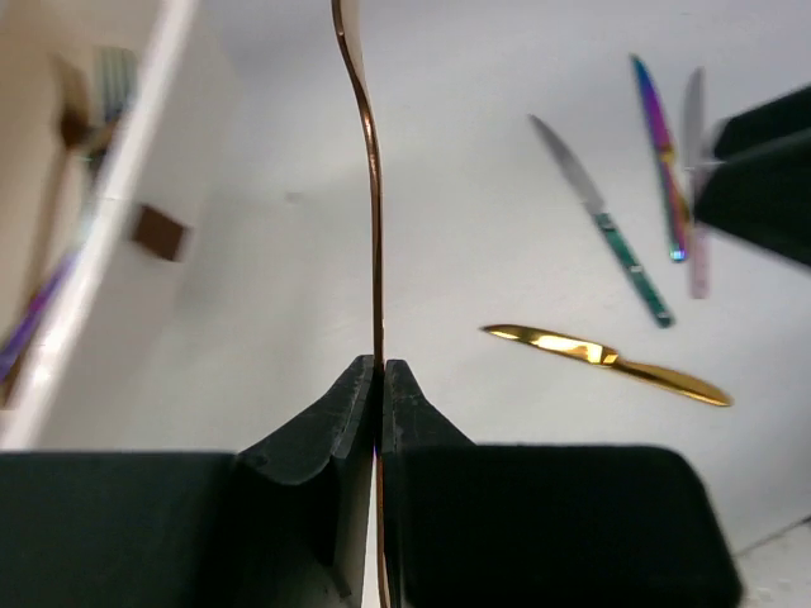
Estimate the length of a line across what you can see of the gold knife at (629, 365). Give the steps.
Actual size: about 20.7 cm
Edges: (498, 324), (730, 398)
Size in the image = sqrt((730 - 498)^2 + (398 - 324)^2) = 244 px
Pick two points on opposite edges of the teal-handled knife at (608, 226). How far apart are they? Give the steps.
Actual size: about 22.5 cm
Edges: (541, 120), (670, 325)
Size in the image = sqrt((670 - 541)^2 + (325 - 120)^2) = 242 px
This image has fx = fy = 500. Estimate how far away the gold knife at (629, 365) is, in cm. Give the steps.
Depth = focal length * actual size / size in the image = 500 * 20.7 / 244 = 42.4 cm
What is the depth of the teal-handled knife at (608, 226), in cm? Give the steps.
Depth = focal length * actual size / size in the image = 500 * 22.5 / 242 = 46.5 cm
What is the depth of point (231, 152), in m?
0.478
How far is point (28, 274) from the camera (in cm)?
30.1
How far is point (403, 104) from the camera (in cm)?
48.4
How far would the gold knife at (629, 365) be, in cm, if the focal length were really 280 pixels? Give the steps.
Depth = focal length * actual size / size in the image = 280 * 20.7 / 244 = 23.8 cm
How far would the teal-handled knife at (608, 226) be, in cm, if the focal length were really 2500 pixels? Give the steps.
Depth = focal length * actual size / size in the image = 2500 * 22.5 / 242 = 232.4 cm
